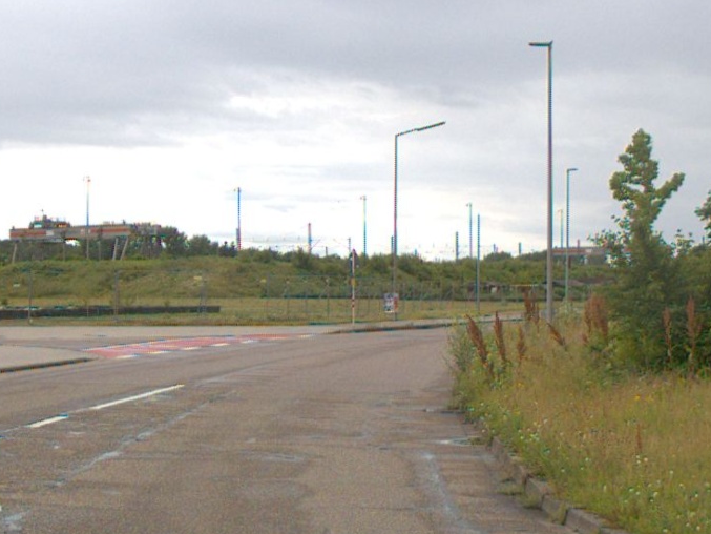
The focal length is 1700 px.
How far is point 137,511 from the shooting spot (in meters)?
11.1

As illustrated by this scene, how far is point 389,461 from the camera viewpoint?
603 inches

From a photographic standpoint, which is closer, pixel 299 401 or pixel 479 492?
pixel 479 492

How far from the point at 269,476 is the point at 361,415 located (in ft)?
22.7

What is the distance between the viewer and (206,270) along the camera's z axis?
220 ft

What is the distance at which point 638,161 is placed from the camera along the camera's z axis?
46409 millimetres

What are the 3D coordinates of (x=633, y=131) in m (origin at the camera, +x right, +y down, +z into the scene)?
(7.44, -3.43, 46.30)

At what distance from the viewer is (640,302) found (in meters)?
23.2

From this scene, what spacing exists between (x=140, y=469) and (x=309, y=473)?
139cm

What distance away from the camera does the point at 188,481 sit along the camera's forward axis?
13.3m

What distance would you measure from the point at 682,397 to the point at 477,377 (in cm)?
624

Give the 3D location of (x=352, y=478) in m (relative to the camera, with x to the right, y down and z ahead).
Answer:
(-0.03, 1.65, 13.86)

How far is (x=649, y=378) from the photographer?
20684 millimetres

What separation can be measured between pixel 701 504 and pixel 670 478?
48.3 inches

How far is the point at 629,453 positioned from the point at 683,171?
34391 mm

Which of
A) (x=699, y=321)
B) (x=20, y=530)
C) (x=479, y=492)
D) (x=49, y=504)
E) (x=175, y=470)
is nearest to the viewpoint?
(x=20, y=530)

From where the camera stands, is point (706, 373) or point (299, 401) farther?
point (299, 401)

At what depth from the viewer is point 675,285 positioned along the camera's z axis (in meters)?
23.1

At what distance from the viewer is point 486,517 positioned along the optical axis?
11.5 metres

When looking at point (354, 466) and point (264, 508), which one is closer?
point (264, 508)

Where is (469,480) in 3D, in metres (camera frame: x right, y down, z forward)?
(0.93, 1.67, 13.95)

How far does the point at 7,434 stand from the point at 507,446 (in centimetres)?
497

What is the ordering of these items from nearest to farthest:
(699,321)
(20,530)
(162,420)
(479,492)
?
(20,530)
(479,492)
(162,420)
(699,321)
